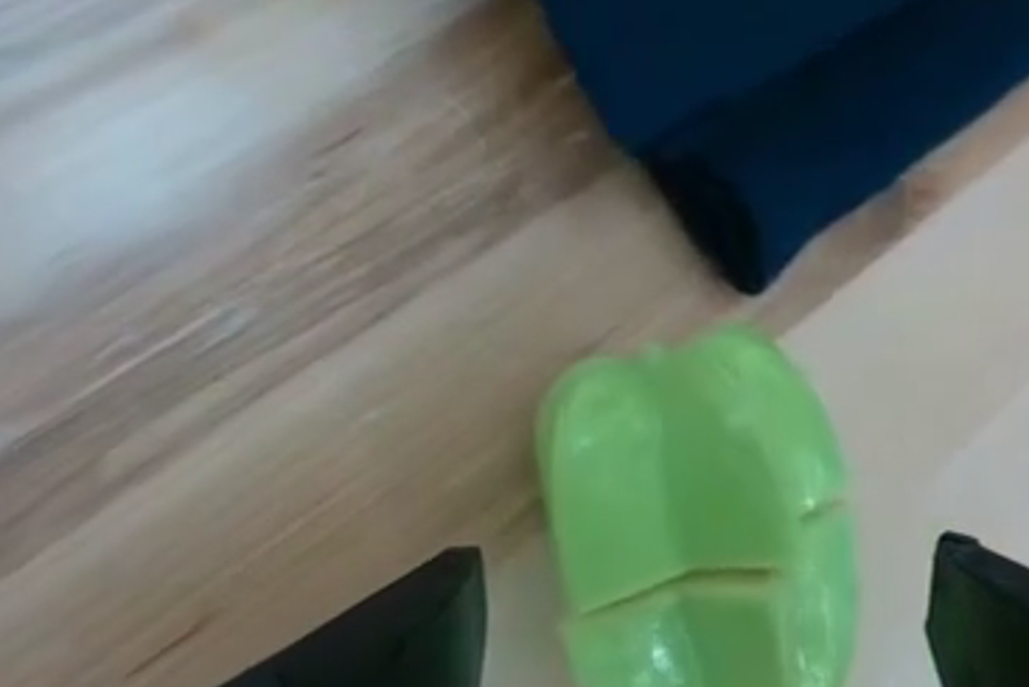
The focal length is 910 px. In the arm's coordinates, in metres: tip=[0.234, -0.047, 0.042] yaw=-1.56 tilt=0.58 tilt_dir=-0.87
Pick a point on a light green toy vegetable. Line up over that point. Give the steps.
Light green toy vegetable: pixel (699, 570)
Where the gripper would land: (618, 560)
Offset right in the image ≈ 0.011 m
Offset up in the image ≈ -0.001 m
Image right, in the arm's axes = (cos(yaw), sin(yaw)) = (cos(-1.56), sin(-1.56)) = (0.011, -1.000)
Image up, in the arm's axes = (-sin(yaw), cos(yaw)) = (1.000, 0.011)
Move = offset right · image right + offset up · image up = 0.011 · (0.011, -1.000) + (-0.001) · (1.000, 0.011) = (-0.001, -0.011) m
New position = tip + move = (0.234, -0.047) + (-0.001, -0.011) = (0.233, -0.058) m
Length of the move = √((-0.001)² + (-0.011)²) = 0.011 m
Lined up to begin with (within 0.02 m)? 0.011 < 0.02, so yes
